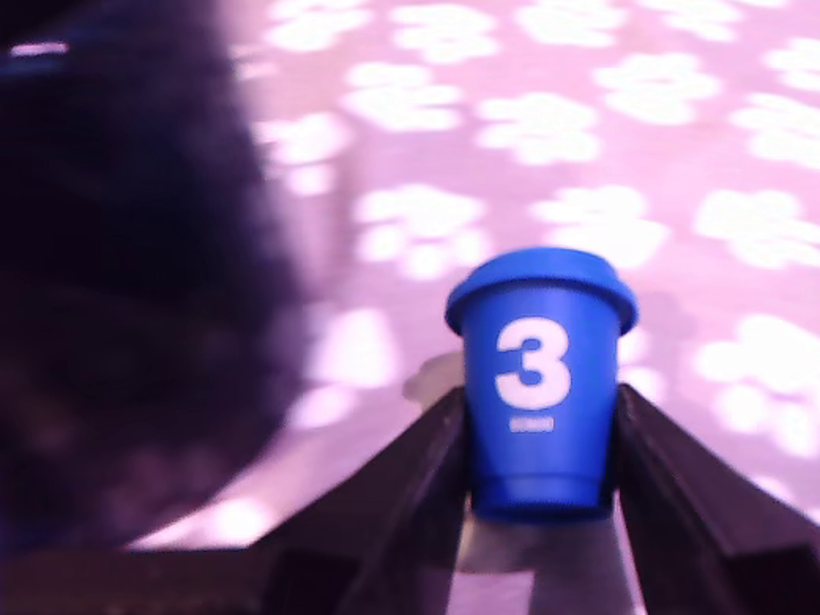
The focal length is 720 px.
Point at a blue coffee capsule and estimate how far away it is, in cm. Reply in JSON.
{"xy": [540, 404], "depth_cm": 11.2}
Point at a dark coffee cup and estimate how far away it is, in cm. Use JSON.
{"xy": [109, 180], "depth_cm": 8.1}
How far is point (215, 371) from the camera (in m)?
0.116
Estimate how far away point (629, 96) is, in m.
0.216
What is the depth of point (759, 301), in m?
0.169
